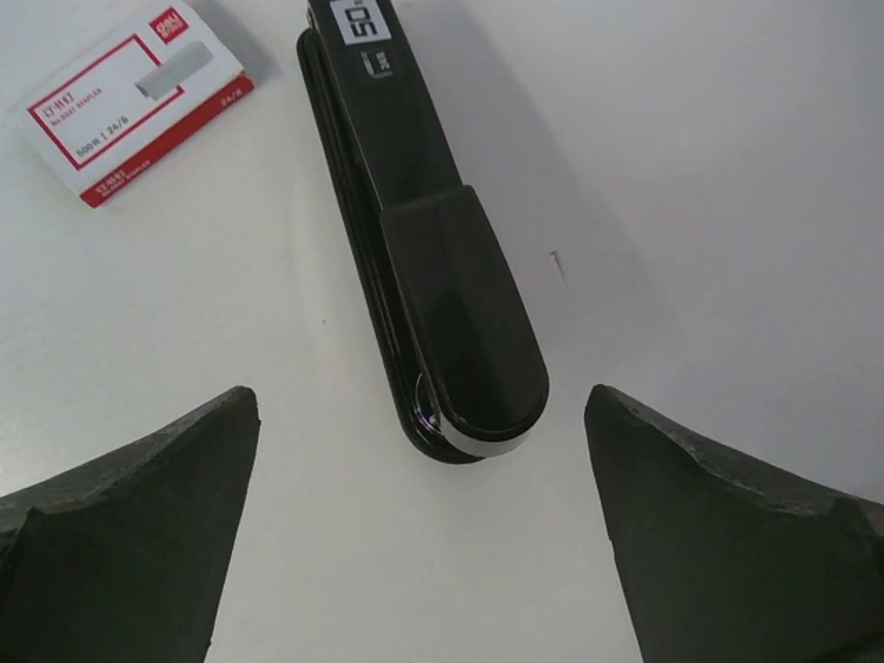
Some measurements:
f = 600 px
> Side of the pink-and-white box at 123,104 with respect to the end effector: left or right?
left
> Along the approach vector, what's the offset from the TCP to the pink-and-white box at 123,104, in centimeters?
9.9cm
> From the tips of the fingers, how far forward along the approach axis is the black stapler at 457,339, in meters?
0.010m
